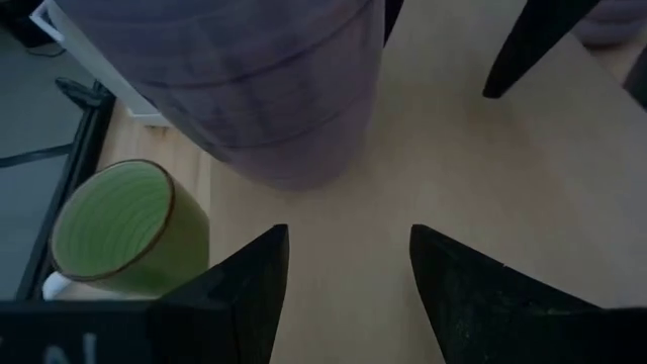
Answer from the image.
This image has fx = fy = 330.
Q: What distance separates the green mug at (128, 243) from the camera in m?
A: Estimated at 0.205 m.
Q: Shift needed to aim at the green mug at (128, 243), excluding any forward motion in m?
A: The move is 0.135 m to the left and 0.049 m down.
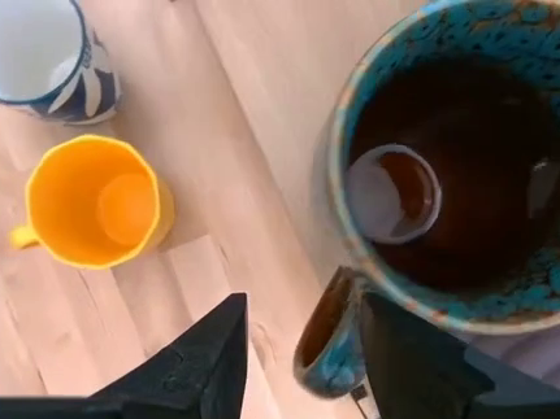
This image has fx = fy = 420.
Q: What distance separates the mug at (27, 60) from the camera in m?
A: Estimated at 0.276 m.
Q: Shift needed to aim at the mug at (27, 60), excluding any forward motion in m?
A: The move is 0.170 m to the left and 0.069 m up.
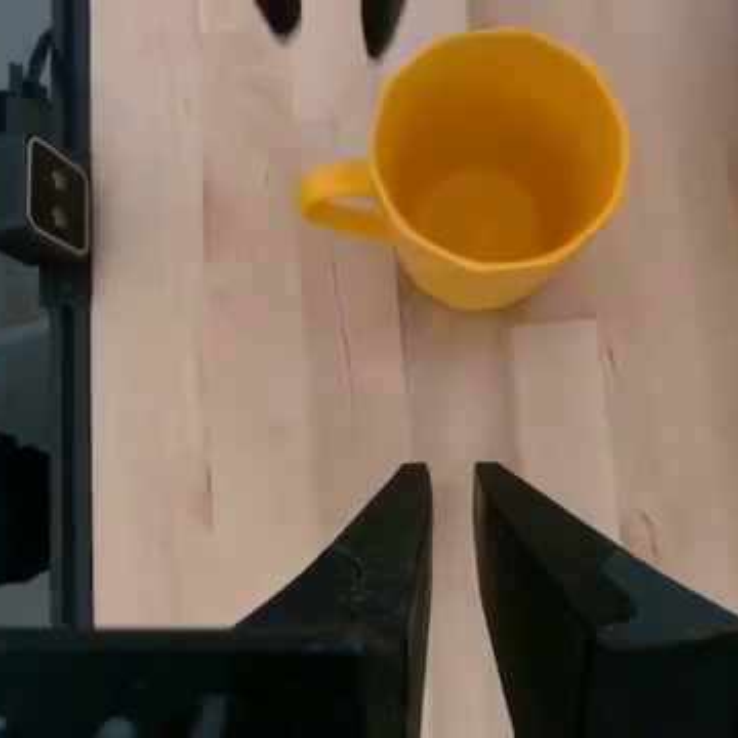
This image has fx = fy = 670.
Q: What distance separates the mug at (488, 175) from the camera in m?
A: Estimated at 0.316 m.
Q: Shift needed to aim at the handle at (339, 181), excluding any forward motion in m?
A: The move is 0.031 m to the left and 0.037 m up.
